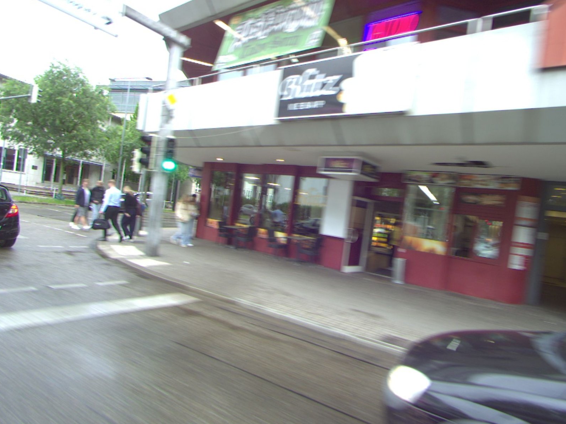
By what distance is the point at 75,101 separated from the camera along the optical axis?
77.5 ft

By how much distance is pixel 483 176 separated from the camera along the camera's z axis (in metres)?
8.08

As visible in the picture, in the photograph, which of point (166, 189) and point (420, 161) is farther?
point (166, 189)

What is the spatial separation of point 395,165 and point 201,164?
9.07 metres

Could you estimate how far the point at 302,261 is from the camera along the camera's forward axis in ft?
35.3

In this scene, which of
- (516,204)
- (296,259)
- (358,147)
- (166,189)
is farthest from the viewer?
(296,259)

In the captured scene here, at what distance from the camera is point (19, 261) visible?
23.5ft

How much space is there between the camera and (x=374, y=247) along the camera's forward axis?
17.1 meters

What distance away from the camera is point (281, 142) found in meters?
8.11

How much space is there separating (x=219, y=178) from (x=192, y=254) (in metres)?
4.90

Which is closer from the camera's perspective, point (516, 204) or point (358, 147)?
point (358, 147)

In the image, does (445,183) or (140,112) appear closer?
(445,183)

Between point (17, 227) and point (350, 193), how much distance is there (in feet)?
25.8

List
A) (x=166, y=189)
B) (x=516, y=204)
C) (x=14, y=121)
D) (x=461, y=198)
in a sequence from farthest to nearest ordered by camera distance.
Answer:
(x=14, y=121)
(x=166, y=189)
(x=461, y=198)
(x=516, y=204)

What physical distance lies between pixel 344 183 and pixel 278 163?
8.48 feet

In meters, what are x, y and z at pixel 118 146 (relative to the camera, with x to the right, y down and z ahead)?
(-13.47, -5.17, 29.64)

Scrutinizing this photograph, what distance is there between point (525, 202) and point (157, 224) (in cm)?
892

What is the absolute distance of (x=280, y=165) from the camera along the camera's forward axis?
38.5 feet

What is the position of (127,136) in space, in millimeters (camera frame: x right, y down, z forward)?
(-13088, -6116, 30529)

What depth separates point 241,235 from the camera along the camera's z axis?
13.0 m

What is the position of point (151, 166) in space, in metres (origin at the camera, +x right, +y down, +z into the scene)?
(-3.27, -1.09, 8.93)

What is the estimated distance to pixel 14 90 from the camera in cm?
2191

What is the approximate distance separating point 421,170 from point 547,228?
3124 mm
